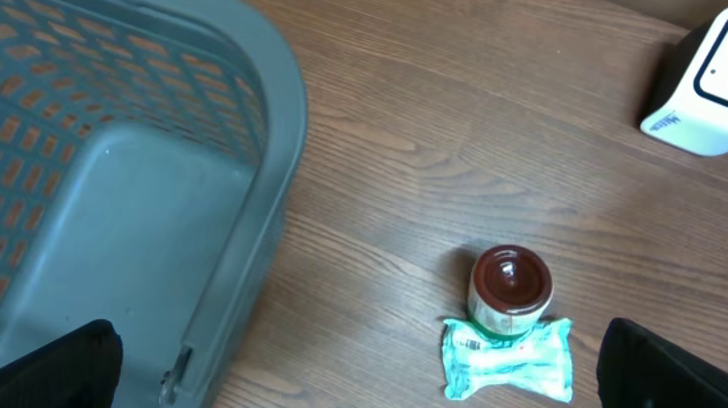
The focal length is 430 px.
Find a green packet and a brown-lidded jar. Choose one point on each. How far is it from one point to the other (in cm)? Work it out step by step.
Green packet: pixel (525, 362), depth: about 40.9 cm
Brown-lidded jar: pixel (511, 285), depth: about 36.4 cm
Gap in the image plane: about 8.9 cm
Depth gap = 40.9 - 36.4 = 4.5 cm
Straight-line distance = sqrt(gap in the image plane^2 + depth gap^2) = sqrt(8.9^2 + 4.5^2) = 10.0 cm
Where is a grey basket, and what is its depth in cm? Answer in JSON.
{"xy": [113, 101], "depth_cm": 40.2}
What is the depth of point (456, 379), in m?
0.42
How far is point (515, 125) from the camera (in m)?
0.48
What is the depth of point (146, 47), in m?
0.25
